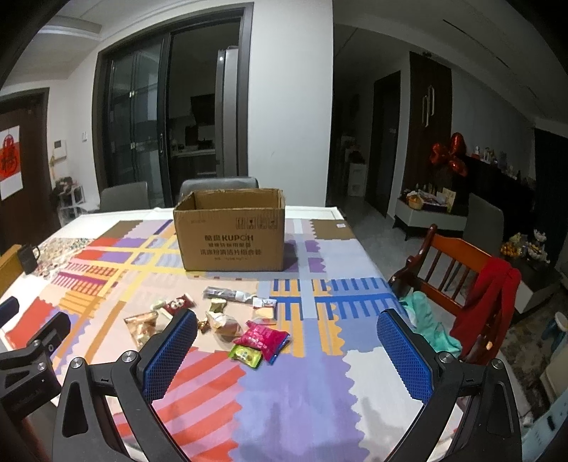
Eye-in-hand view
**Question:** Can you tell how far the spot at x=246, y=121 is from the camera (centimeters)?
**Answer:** I'd say 134.8 centimeters.

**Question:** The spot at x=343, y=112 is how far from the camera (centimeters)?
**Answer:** I'd say 348.9 centimeters.

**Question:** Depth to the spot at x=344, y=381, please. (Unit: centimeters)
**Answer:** 25.7 centimeters.

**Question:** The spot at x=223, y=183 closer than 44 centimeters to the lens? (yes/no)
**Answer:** no

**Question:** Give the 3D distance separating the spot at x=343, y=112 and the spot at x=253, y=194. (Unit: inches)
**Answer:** roughly 155.8 inches

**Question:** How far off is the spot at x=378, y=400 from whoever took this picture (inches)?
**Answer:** Roughly 8.8 inches from the viewpoint.

